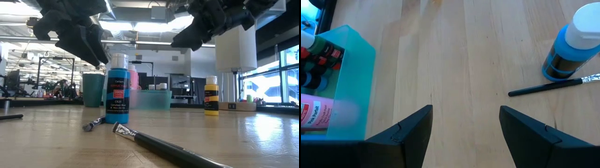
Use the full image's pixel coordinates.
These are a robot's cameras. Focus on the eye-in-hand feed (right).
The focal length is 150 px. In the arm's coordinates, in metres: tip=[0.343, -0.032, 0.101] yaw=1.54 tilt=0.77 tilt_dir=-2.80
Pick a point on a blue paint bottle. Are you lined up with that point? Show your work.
Blue paint bottle: pixel (571, 46)
Spot straight below the gripper: (486, 125)
Error right in the image ≈ 0.085 m
Error up in the image ≈ 0.053 m
Image right, in the arm's axes = (cos(yaw), sin(yaw)) = (cos(1.54), sin(1.54)) = (0.031, 1.000)
Image up, in the arm's axes = (-sin(yaw), cos(yaw)) = (-1.000, 0.031)
Move = error right × image right + error up × image up = 0.085 × (0.031, 1.000) + 0.053 × (-1.000, 0.031) = (-0.050, 0.087) m
Goal = tip + move = (0.343, -0.032) + (-0.050, 0.087) = (0.293, 0.055) m
Distance to move = √((-0.050)² + 0.087²) = 0.100 m
Lined up (within 0.02 m)? 0.100 ≥ 0.02, so no
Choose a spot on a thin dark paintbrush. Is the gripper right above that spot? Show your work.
Thin dark paintbrush: pixel (555, 86)
Spot straight below the gripper: (486, 125)
Error right in the image ≈ 0.090 m
Error up in the image ≈ 0.043 m
Image right, in the arm's axes = (cos(yaw), sin(yaw)) = (cos(1.54), sin(1.54)) = (0.031, 1.000)
Image up, in the arm's axes = (-sin(yaw), cos(yaw)) = (-1.000, 0.031)
Move = error right × image right + error up × image up = 0.090 × (0.031, 1.000) + 0.043 × (-1.000, 0.031) = (-0.040, 0.091) m
Goal = tip + move = (0.343, -0.032) + (-0.040, 0.091) = (0.303, 0.059) m
Distance to move = √((-0.040)² + 0.091²) = 0.099 m
Lined up (within 0.02 m)? 0.099 ≥ 0.02, so no
